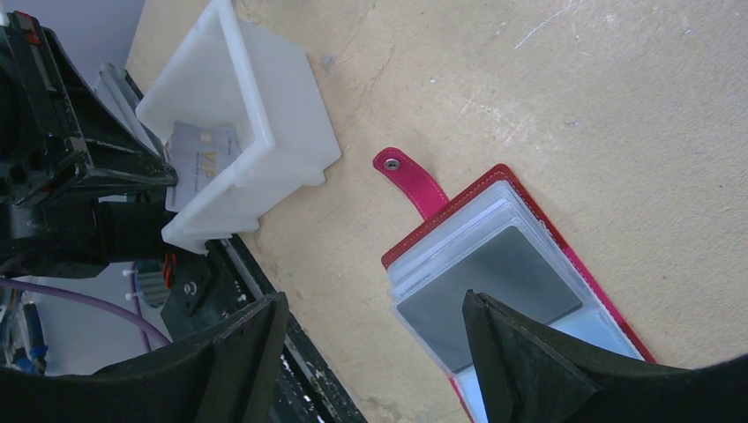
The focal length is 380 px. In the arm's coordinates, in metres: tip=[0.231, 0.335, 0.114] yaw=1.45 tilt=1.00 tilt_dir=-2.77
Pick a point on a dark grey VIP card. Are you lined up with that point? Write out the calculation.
Dark grey VIP card: at (504, 270)
Spot straight below the gripper: (457, 292)
Offset right in the picture: about 0.025 m
Offset up in the picture: about 0.012 m
Picture right, in the arm's axes = (cos(yaw), sin(yaw)) = (cos(1.45), sin(1.45)) = (0.121, 0.993)
Picture up, in the arm's axes = (-sin(yaw), cos(yaw)) = (-0.993, 0.121)
Move = offset right * picture right + offset up * picture up = 0.025 * (0.121, 0.993) + 0.012 * (-0.993, 0.121) = (-0.009, 0.026) m
New position = tip + move = (0.231, 0.335) + (-0.009, 0.026) = (0.222, 0.361) m
Length of the move = sqrt((-0.009)^2 + 0.026^2) = 0.028 m
Lined up (within 0.02 m)? 0.028 >= 0.02, so no
